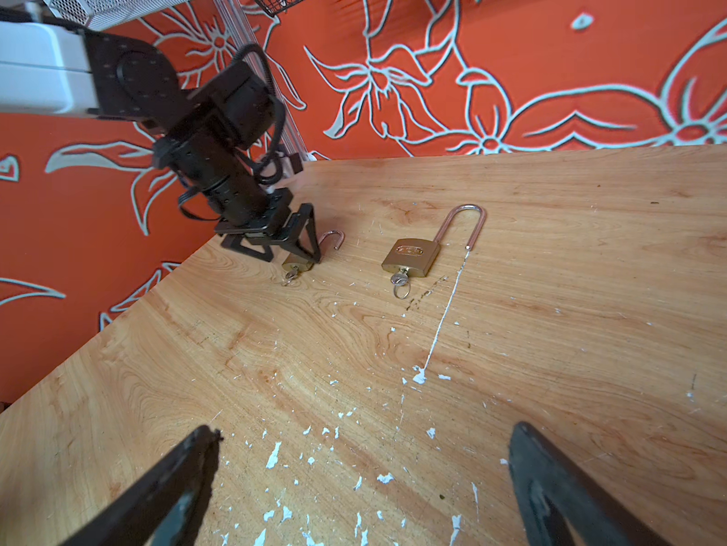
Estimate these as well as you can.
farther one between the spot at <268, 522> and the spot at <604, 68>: the spot at <604, 68>
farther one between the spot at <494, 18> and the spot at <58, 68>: the spot at <494, 18>
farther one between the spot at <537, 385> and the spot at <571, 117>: the spot at <571, 117>
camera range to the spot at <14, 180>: 47.3 centimetres
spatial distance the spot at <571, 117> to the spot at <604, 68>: 6.0 centimetres
